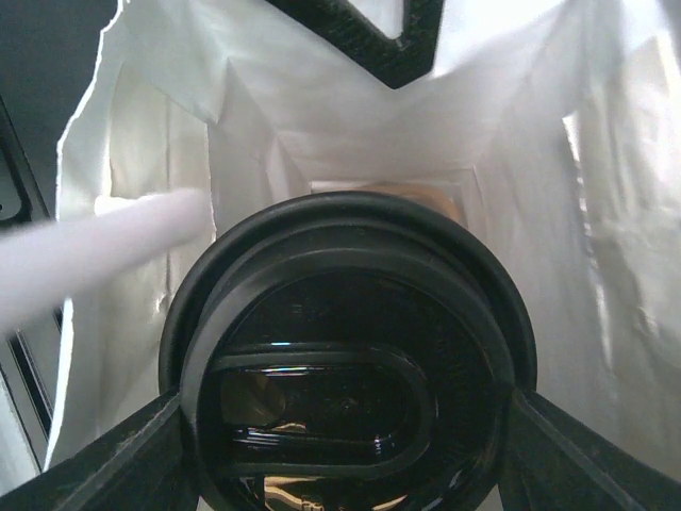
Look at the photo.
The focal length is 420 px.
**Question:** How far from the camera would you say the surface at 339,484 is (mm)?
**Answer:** 95

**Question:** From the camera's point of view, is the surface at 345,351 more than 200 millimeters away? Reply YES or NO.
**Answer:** NO.

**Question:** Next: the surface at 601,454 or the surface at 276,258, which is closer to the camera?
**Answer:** surface at 601,454

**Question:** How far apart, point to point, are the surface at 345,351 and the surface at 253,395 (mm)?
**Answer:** 23

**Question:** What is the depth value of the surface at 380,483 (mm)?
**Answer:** 95

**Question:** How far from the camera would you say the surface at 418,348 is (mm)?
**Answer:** 89

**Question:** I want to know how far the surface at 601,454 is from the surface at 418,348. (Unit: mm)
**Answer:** 36

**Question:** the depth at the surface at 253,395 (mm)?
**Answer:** 92

